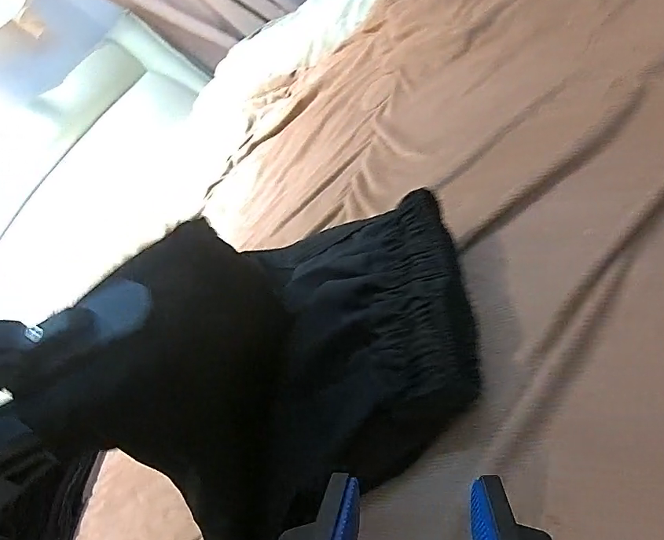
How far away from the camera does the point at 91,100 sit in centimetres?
150.8

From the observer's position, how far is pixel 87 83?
1.523 metres

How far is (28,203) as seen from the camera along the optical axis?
1237 mm

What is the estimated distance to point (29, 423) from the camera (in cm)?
13.4

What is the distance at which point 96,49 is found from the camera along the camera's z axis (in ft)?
5.247

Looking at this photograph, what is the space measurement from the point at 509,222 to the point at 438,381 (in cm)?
11.7

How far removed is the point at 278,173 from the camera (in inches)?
26.91

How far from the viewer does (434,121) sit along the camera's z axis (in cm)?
42.5

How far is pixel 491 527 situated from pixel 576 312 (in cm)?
14.2

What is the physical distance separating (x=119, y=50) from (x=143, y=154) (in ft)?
1.695

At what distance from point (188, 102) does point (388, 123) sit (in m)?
1.447

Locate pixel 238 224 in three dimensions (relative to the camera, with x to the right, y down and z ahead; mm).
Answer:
(-128, -65, 683)

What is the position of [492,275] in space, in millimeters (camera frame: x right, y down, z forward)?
(82, 1, 250)

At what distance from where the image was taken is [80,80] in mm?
1514

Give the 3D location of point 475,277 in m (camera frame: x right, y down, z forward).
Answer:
(0.075, 0.003, 0.259)

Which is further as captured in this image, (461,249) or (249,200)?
(249,200)

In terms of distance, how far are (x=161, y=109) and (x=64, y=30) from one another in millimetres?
505

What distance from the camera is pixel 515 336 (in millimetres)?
211

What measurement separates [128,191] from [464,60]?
4.032 ft
